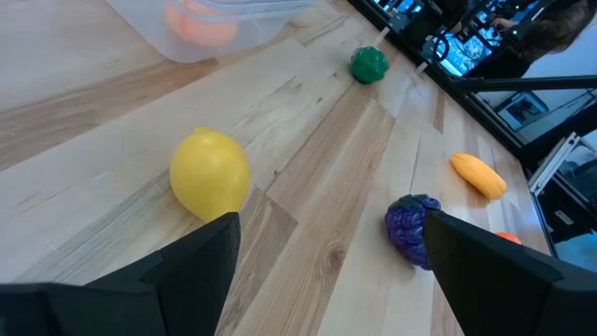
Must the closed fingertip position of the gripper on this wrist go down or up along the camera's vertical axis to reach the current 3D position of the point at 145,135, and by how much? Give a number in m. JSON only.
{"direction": "up", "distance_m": 0.041}

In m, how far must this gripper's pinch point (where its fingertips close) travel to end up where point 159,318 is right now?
0.064

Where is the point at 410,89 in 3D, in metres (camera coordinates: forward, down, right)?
(0.530, -0.145, 0.193)

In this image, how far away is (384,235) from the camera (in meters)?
0.263

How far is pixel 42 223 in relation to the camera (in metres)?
0.134

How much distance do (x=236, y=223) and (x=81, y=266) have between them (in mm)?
86

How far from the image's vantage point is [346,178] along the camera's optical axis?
279 mm

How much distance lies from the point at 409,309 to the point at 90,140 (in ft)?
0.795

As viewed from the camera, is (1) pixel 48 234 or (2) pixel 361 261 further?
(2) pixel 361 261

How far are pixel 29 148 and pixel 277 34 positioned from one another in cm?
28.9

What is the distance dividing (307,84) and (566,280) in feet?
1.007

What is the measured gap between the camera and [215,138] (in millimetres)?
164

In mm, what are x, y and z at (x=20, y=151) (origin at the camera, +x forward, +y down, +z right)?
(145, -9, -136)

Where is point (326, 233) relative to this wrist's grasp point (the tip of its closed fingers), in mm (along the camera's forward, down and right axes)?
(117, 28, 9)

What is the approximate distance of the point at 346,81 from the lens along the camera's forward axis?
398mm

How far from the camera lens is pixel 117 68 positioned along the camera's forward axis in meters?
0.204

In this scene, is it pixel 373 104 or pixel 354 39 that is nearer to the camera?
pixel 373 104

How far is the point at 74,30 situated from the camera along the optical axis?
0.664 ft

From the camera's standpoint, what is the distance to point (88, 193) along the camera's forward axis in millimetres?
151

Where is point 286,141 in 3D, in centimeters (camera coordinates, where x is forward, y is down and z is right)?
(26.1, -2.6, -1.2)

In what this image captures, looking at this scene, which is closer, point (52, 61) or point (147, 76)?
point (52, 61)

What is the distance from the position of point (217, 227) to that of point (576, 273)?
0.087m

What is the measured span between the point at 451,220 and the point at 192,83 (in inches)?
8.38

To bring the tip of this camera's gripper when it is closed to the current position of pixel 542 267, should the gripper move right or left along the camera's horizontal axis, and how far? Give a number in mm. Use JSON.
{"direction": "right", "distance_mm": 40}

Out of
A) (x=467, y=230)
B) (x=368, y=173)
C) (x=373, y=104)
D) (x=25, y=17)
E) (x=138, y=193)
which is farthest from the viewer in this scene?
(x=373, y=104)

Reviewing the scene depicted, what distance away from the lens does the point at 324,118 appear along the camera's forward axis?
316 millimetres

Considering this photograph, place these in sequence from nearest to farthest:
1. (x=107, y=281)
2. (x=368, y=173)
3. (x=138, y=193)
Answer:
(x=107, y=281) < (x=138, y=193) < (x=368, y=173)
